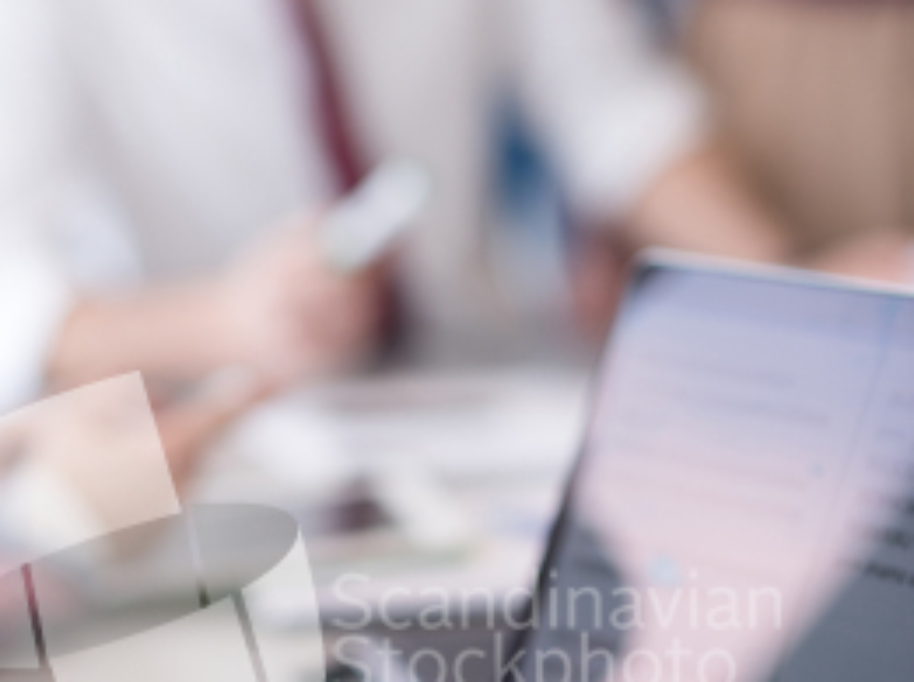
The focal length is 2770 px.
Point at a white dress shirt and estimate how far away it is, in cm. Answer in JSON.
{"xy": [211, 64], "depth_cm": 233.1}
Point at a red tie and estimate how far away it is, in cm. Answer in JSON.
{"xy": [323, 78], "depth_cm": 230.2}
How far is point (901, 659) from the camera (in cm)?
118.6
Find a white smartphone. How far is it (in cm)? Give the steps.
Location: (376, 215)
Edges: (327, 264), (418, 166)
Size in pixels = sqrt((418 - 327)^2 + (264 - 166)^2) = 134 px
Physical size ≈ 9.7 cm
Distance = focal length * physical size / size in pixels = 2770 * 9.7 / 134 = 200.5 cm
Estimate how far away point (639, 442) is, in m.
1.320
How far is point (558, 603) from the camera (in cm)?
132.4
